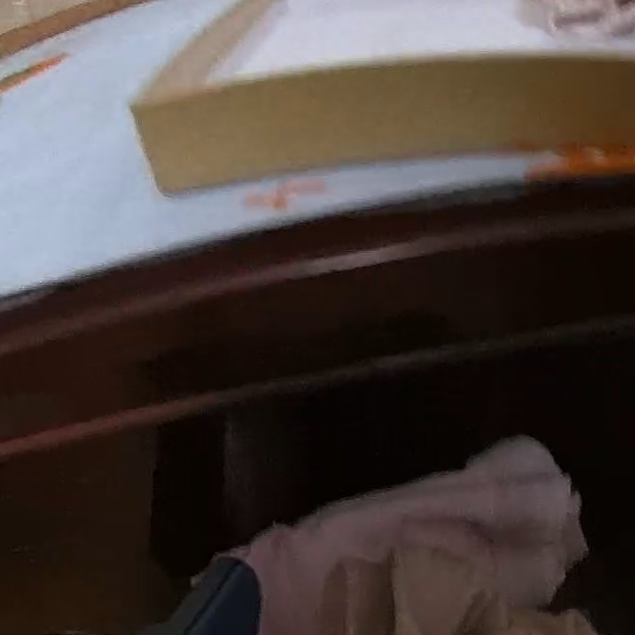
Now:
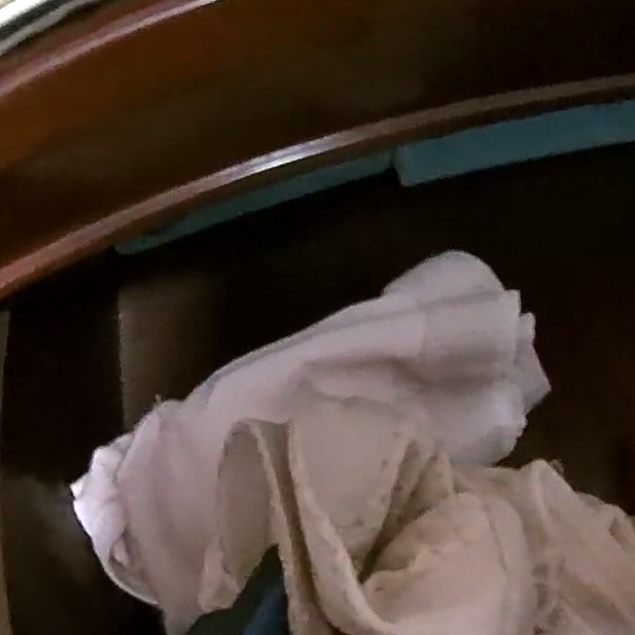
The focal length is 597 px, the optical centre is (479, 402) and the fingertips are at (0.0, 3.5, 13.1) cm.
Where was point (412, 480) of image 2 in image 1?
[477, 614]
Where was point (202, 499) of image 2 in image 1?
[306, 610]
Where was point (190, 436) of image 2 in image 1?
[298, 557]
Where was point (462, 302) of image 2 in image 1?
[526, 481]
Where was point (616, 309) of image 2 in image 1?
out of view
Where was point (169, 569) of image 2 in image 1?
out of view
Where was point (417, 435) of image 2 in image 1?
[484, 580]
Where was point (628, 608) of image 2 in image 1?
out of view
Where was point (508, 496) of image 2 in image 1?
[547, 632]
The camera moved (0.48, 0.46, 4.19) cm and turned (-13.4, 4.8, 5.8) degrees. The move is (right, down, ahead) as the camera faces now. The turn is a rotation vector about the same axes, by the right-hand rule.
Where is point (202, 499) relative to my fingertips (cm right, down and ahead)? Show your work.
Match in image 1: (306, 610)
Lens distortion: too large to triangulate
Depth ≈ 11.8 cm
Right of the camera ≈ -6.0 cm
Down from the camera ≈ 2.1 cm
Offset = (right, down, depth) − fingertips = (-6.0, 2.1, 11.8) − (0.0, 3.5, 13.1) = (-6.0, -1.4, -1.3) cm
Would closing now pinch that exact spot? no
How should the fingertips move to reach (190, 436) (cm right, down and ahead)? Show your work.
Match in image 1: (298, 557)
Lens distortion: too large to triangulate
Depth ≈ 12.2 cm
Right of the camera ≈ -6.5 cm
Down from the camera ≈ 0.7 cm
Offset = (right, down, depth) − fingertips = (-6.5, 0.7, 12.2) − (0.0, 3.5, 13.1) = (-6.5, -2.8, -0.9) cm
Would closing now pinch that exact spot? no
